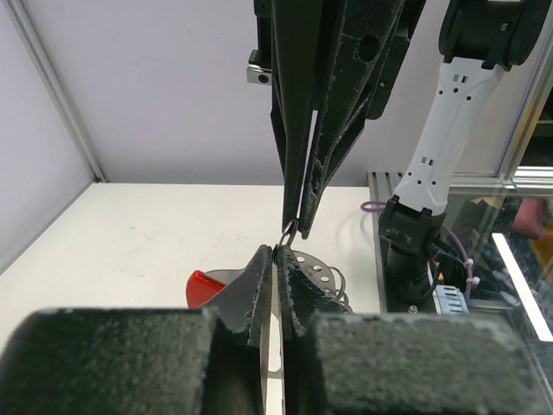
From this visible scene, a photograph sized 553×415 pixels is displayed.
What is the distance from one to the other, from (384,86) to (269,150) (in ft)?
2.079

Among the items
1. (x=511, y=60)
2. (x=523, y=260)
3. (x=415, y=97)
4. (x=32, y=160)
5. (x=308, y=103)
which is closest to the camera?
(x=308, y=103)

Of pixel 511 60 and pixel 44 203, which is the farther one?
pixel 44 203

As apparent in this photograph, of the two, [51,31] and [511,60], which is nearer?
[511,60]

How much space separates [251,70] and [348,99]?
0.077m

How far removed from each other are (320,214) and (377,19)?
0.592 meters

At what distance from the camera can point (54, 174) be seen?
31.38 inches

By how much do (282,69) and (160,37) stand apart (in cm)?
65.8

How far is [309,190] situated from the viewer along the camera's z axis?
0.471ft

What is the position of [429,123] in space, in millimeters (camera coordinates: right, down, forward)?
(198, -114, 437)

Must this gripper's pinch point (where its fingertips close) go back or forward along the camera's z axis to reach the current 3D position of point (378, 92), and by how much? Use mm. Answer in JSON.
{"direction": "forward", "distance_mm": 22}

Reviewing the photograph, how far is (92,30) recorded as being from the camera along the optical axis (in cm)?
68.6

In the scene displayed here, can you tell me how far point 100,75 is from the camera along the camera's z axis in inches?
29.42

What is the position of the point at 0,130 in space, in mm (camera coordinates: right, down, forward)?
(-553, -162, 671)

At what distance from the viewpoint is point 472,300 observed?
51.5cm

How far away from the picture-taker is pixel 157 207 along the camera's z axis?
0.769 metres

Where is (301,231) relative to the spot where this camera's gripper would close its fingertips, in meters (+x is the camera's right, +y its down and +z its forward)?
(0.011, -0.009, 0.002)

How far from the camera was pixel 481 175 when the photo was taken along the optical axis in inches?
29.95

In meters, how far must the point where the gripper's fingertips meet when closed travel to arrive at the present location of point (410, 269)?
0.423

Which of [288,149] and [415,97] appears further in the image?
[415,97]

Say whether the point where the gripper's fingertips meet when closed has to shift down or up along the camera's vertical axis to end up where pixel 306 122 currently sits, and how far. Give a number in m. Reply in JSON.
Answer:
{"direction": "up", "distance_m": 0.053}

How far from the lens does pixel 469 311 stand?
1.648 feet

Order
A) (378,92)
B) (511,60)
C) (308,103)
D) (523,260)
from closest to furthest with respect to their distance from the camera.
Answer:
(308,103) < (378,92) < (511,60) < (523,260)

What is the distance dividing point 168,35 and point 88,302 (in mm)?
521

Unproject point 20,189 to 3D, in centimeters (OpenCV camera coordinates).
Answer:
(-54.7, -4.5, 71.4)

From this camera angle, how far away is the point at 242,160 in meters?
0.826

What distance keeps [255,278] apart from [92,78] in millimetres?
830
